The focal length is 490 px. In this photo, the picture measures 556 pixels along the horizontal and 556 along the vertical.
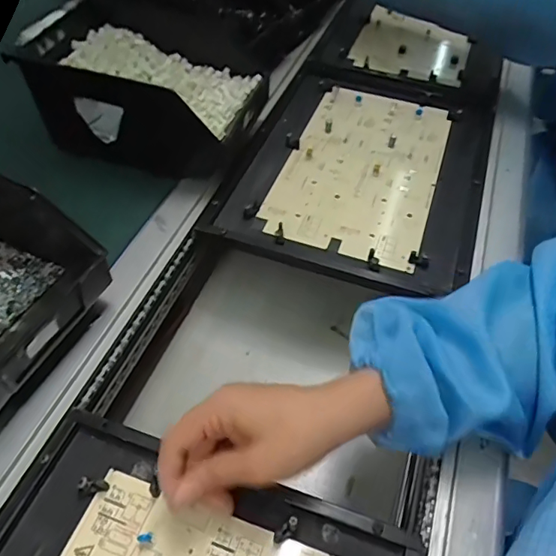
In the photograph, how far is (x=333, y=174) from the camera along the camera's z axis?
1.841 ft

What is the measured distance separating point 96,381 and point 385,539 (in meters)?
0.25

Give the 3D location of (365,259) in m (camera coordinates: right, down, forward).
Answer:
(0.088, -0.018, 0.487)

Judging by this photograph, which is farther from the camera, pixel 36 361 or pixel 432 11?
pixel 432 11

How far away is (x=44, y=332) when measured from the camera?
14.86 inches

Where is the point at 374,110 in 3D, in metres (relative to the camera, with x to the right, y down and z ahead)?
(0.125, -0.217, 0.622)

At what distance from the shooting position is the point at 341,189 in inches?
21.46

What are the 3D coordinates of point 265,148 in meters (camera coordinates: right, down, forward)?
(-0.014, -0.153, 0.576)

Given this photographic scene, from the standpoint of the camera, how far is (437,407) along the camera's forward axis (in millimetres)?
316

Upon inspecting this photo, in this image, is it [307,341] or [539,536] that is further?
[307,341]

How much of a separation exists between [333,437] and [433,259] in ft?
0.80

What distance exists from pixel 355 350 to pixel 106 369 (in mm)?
210

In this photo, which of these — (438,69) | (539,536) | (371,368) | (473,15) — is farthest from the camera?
(438,69)

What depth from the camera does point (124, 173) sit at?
54.7 centimetres

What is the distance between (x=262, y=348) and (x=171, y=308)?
11.2 centimetres

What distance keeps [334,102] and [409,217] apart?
0.708 feet

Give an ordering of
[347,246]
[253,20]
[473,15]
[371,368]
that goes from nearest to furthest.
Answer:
[371,368]
[347,246]
[473,15]
[253,20]

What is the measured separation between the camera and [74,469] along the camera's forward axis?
0.37 m

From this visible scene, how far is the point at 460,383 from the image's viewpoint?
1.036 feet

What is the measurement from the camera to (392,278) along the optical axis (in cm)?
46.8

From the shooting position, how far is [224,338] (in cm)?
55.1

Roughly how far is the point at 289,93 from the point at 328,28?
0.14 meters
